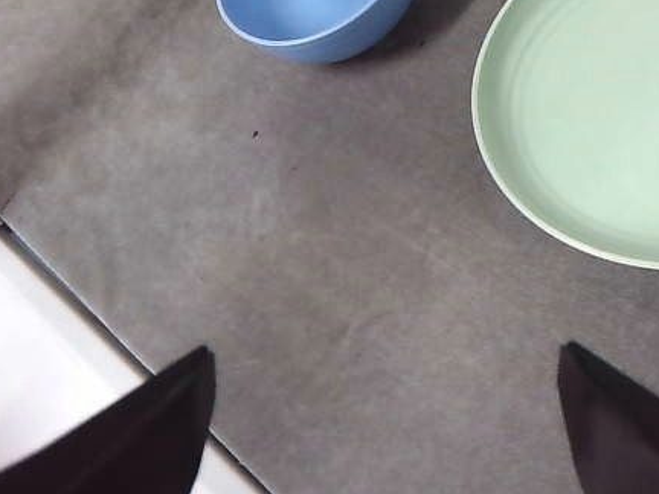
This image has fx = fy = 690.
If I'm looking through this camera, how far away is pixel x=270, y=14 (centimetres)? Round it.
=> 44
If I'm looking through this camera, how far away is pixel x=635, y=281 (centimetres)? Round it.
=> 31
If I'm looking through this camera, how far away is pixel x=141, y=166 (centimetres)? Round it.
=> 48
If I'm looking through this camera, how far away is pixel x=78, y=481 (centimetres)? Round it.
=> 8
